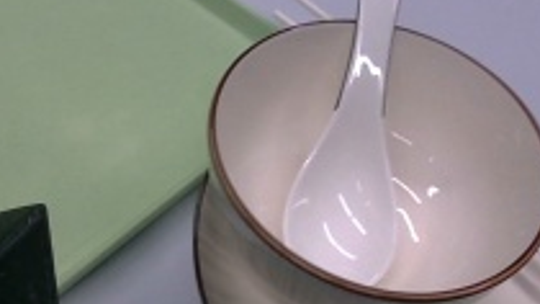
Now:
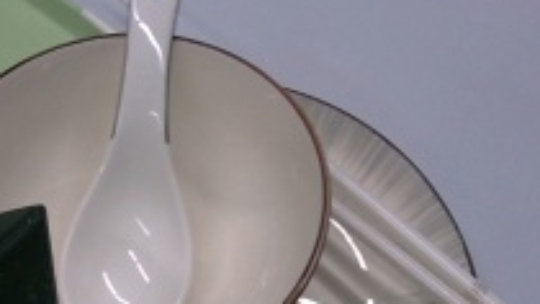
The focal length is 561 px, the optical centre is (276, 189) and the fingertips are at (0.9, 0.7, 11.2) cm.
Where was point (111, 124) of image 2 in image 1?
[336, 98]
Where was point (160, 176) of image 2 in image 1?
[375, 145]
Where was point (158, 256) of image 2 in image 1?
[371, 216]
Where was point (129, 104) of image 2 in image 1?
[355, 81]
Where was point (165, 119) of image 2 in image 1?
[383, 97]
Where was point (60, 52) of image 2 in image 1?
[301, 31]
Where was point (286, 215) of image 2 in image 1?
[500, 195]
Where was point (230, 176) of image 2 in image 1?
[437, 153]
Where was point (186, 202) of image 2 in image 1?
[393, 172]
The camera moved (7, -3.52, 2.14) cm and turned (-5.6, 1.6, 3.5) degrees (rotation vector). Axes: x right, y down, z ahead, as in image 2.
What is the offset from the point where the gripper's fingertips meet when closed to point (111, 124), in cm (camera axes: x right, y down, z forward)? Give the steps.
Same point in image 1: (336, 98)
Lens distortion: small
Corrected for the turn = (336, 98) rotated by (5.6, -1.6, -3.5) degrees = (314, 38)
Parallax in x = 314 - 111 = 203 px
Pixels from centre = 314 - 276 = 38 px
Depth = (focal length × move right - pixels from centre × move ahead) / parallax = (561 × 7 - 38 × 2.14) / 203 = (3927 - 81.32) / 203 = 3845.68 / 203 = 18.9 cm
Right of the camera = (x - centre x) × depth / focal length = (111 - 276) × 18.9 / 561 = -5.6 cm
Down from the camera = (y - centre y) × depth / focal length = (124 - 189) × 18.9 / 561 = -2.2 cm
Offset = (right, down, depth) - fingertips = (-5.6, -2.2, 18.9) - (0.9, 0.7, 11.2) = (-6.5, -2.9, 7.7) cm
Would closing now pinch that exact spot? no
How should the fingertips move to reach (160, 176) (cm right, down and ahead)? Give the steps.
Same point in image 1: (375, 145)
Lens distortion: small
Corrected for the turn = (375, 145) rotated by (5.6, -1.6, -3.5) degrees = (356, 84)
Parallax in x = 356 - 160 = 196 px
Pixels from centre = 356 - 276 = 80 px
Depth = (focal length × move right - pixels from centre × move ahead) / parallax = (561 × 7 - 80 × 2.14) / 196 = (3927 - 171.2) / 196 = 3755.8 / 196 = 19.2 cm
Right of the camera = (x - centre x) × depth / focal length = (160 - 276) × 19.2 / 561 = -4.0 cm
Down from the camera = (y - centre y) × depth / focal length = (176 - 189) × 19.2 / 561 = -0.4 cm
Offset = (right, down, depth) - fingertips = (-4.0, -0.4, 19.2) - (0.9, 0.7, 11.2) = (-4.9, -1.1, 8.0) cm
Would closing now pinch that exact spot? no
